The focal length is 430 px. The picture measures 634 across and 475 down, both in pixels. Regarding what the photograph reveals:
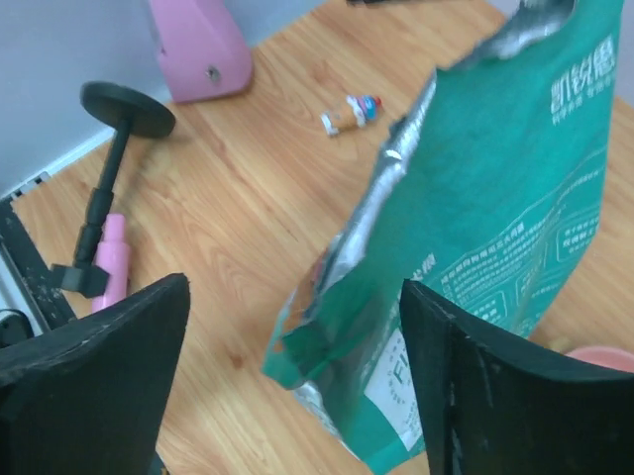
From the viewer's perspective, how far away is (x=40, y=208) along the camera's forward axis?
0.53 metres

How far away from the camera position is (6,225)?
0.54m

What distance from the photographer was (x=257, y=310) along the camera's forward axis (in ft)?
1.55

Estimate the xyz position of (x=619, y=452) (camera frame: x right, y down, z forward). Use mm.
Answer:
(32, 23, 46)

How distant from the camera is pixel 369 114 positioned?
532 mm

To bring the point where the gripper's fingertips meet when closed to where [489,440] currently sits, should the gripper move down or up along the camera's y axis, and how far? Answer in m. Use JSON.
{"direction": "down", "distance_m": 0.017}

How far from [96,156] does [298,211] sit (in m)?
0.28

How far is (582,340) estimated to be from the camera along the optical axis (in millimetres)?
450

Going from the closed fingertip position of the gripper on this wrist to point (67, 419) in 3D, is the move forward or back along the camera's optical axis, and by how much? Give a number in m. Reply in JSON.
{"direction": "back", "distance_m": 0.077}

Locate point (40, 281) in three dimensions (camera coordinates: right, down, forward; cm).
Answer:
(-33.5, 5.3, 50.4)

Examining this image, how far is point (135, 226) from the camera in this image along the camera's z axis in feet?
1.69

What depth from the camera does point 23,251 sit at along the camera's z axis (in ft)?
1.70

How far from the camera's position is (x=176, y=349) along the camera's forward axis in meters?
0.13

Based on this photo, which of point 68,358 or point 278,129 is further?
point 278,129

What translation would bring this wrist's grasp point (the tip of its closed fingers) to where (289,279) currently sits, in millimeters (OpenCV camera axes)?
(-22, 31, 334)

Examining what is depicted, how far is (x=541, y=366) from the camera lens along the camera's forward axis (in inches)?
2.85

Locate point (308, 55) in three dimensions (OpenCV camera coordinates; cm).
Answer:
(-1.2, -25.9, 60.3)

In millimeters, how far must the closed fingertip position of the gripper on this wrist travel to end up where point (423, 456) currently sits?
342

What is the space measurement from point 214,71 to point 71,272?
296 mm

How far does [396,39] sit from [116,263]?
1.583 ft

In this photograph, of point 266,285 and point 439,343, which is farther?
point 266,285

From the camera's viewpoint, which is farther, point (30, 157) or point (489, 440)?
point (30, 157)

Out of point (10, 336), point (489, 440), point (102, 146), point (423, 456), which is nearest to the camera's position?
point (489, 440)

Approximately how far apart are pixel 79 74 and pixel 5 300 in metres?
0.29

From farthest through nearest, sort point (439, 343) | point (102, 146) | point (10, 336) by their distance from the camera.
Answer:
point (102, 146)
point (10, 336)
point (439, 343)

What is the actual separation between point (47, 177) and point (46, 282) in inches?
6.06
